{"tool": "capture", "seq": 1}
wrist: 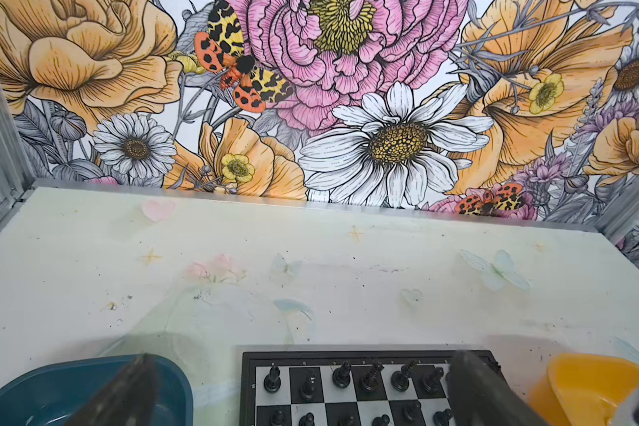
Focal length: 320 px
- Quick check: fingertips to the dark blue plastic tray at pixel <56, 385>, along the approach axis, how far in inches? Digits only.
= 4.9
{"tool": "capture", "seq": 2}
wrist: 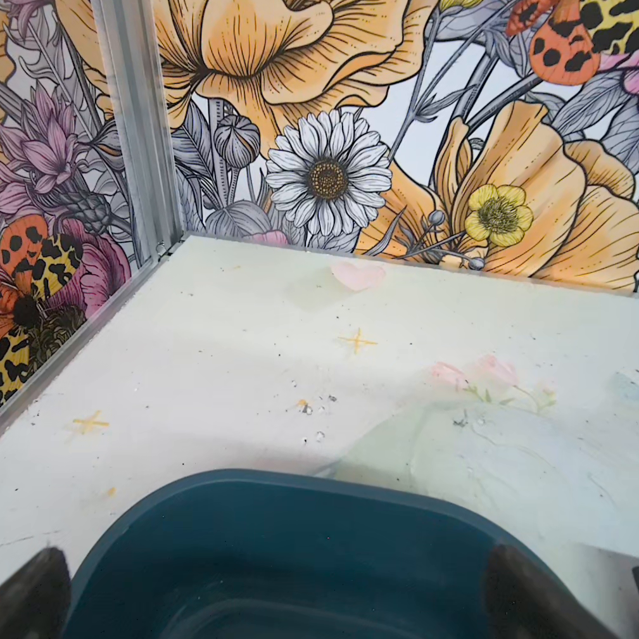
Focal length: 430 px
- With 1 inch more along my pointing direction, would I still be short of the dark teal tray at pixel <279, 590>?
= yes
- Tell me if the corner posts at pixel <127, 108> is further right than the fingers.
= no
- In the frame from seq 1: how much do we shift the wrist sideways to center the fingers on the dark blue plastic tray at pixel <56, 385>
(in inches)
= left 8.6
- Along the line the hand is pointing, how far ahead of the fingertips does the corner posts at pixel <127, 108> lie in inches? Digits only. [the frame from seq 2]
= 16.1
